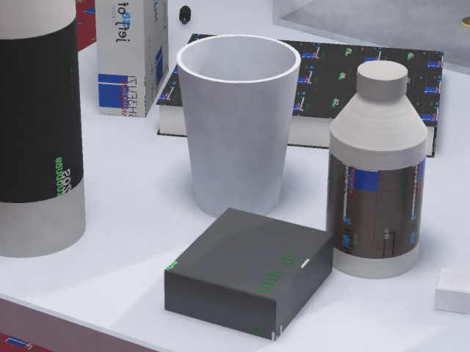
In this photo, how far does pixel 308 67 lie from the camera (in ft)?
3.590

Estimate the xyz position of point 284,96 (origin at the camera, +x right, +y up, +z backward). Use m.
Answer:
(0.032, 0.051, -0.891)

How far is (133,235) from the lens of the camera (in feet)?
2.992

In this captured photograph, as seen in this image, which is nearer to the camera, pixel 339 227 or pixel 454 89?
pixel 339 227

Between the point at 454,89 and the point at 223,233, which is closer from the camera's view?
the point at 223,233

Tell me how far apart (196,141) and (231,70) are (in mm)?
66

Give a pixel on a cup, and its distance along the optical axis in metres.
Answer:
(237, 119), 0.885 metres

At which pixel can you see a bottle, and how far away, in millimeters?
(376, 176), 833 millimeters

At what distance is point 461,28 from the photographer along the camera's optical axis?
48.14 inches

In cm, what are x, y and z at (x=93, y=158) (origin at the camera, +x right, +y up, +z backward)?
(-10.3, 1.3, -100.9)

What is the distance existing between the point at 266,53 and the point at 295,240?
151 millimetres

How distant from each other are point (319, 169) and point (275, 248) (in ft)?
0.547

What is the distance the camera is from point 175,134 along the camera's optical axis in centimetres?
104.3

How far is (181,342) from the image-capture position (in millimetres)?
804

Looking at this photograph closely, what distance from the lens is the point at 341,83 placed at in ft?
3.501

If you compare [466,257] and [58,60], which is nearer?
[58,60]

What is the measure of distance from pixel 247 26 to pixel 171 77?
0.185 m

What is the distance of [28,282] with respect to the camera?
0.860 metres

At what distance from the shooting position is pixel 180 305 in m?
0.826
